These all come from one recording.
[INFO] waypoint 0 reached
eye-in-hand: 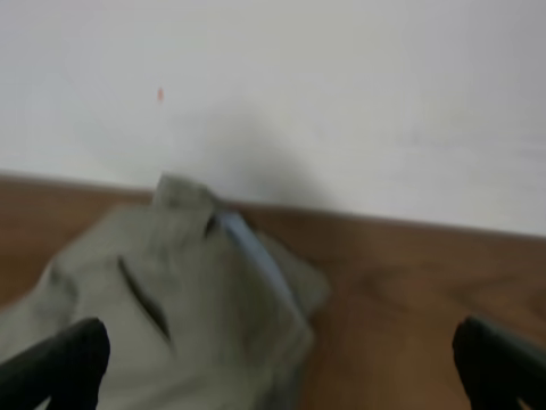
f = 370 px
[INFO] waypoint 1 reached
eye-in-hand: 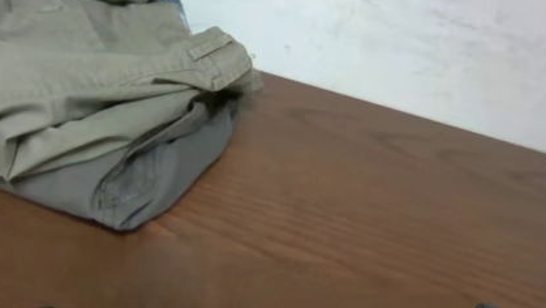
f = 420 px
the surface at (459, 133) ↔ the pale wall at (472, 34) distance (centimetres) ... 14
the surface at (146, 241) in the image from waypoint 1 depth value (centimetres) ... 30
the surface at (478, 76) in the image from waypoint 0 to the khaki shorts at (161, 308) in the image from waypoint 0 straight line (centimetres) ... 37
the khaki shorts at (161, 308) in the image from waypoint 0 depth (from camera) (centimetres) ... 37
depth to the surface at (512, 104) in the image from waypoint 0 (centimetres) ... 35
